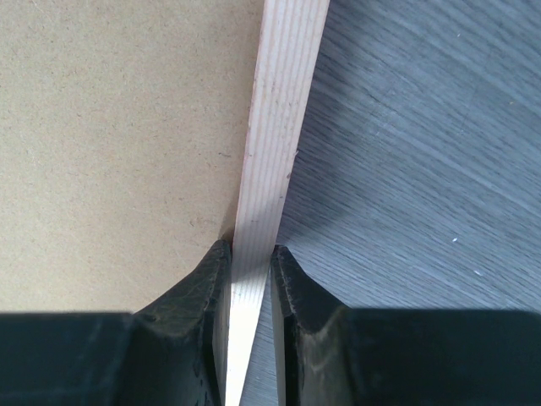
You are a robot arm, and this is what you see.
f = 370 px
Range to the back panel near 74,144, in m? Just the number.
0.132
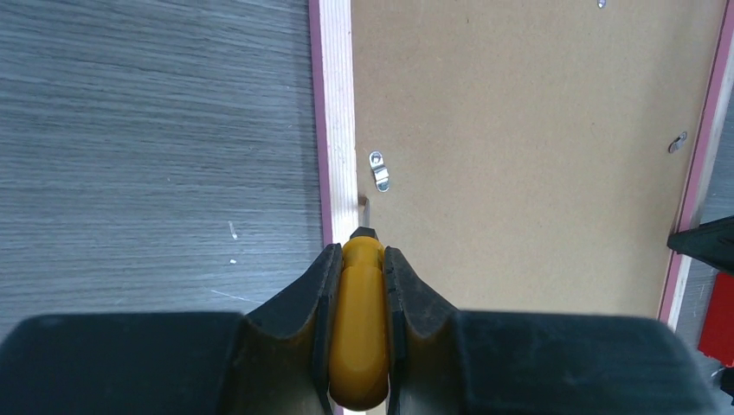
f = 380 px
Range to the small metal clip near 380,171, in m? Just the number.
0.215
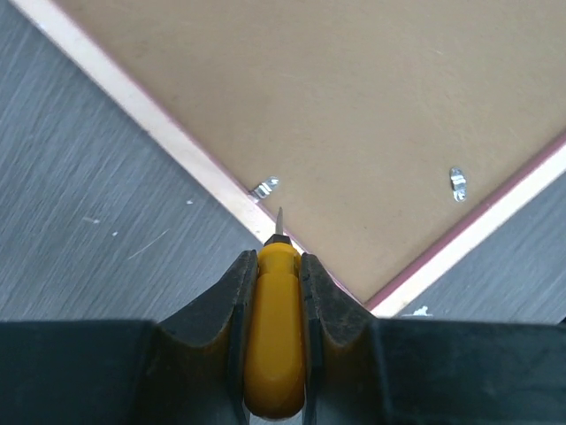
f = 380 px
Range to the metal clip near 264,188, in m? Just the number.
0.251
